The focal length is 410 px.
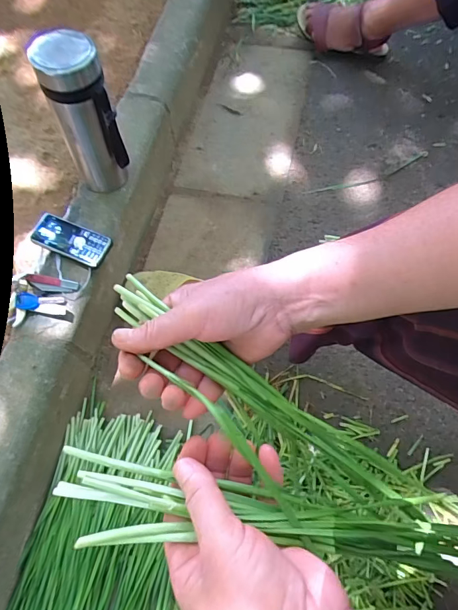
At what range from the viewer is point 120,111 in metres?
0.809

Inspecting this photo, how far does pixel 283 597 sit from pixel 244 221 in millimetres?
718

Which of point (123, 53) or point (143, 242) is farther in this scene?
point (123, 53)

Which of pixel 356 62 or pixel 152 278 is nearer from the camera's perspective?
pixel 152 278

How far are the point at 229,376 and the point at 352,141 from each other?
2.575 ft

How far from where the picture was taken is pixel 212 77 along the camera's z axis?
1.032 meters

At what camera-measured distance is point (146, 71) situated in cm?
84.5

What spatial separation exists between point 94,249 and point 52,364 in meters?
0.187

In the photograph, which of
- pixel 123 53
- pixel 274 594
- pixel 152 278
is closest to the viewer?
pixel 274 594

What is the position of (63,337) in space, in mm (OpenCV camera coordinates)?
(-249, 48, 613)

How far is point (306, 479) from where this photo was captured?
0.281 m

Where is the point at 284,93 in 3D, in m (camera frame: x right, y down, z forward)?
(0.136, -0.515, 0.995)

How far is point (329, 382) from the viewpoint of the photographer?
69.3 centimetres

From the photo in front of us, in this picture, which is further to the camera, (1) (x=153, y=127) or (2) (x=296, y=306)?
(1) (x=153, y=127)

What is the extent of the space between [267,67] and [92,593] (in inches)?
44.94

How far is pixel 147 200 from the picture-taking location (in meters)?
0.816

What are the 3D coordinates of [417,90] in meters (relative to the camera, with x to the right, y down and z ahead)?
(0.443, -0.502, 0.958)

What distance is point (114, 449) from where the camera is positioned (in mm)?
640

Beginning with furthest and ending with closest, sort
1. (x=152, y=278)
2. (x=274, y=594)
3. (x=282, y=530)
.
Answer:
(x=152, y=278) → (x=282, y=530) → (x=274, y=594)

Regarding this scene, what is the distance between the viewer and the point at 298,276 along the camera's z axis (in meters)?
0.285

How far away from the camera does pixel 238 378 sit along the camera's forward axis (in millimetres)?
307

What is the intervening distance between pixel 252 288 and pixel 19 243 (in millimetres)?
640

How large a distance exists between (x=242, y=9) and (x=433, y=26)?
0.512 metres
